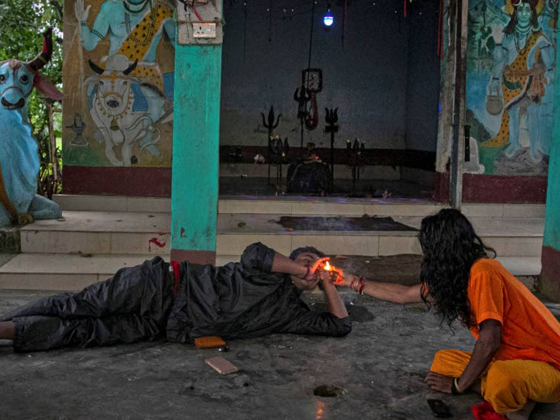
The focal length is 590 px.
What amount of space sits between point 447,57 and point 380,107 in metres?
4.18

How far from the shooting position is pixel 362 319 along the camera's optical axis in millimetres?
5155

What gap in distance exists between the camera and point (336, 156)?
1217 cm

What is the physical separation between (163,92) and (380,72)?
5817mm

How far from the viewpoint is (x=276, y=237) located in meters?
6.55

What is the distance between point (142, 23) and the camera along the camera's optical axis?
792cm

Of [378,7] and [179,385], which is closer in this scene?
[179,385]

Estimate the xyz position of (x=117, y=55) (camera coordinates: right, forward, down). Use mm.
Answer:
(-2238, 7929, -2126)

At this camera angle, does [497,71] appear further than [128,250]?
Yes

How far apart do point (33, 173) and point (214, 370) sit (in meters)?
4.18

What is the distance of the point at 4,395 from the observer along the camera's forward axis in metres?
3.33

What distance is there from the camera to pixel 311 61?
1218 cm

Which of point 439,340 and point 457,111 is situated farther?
point 457,111

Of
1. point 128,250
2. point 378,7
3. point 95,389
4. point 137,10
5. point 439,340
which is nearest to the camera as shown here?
point 95,389

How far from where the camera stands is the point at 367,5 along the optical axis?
40.0 ft

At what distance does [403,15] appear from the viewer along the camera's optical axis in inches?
441

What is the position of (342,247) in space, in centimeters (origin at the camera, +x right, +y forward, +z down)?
(69, 672, 42)

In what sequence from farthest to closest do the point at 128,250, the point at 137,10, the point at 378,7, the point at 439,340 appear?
the point at 378,7 > the point at 137,10 > the point at 128,250 > the point at 439,340

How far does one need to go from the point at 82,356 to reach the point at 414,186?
818 centimetres

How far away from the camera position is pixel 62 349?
4.06 metres

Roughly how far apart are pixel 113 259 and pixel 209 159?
170 centimetres

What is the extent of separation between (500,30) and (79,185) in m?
6.29

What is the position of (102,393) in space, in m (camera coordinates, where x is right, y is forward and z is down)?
(-1.03, 3.43, 1.07)
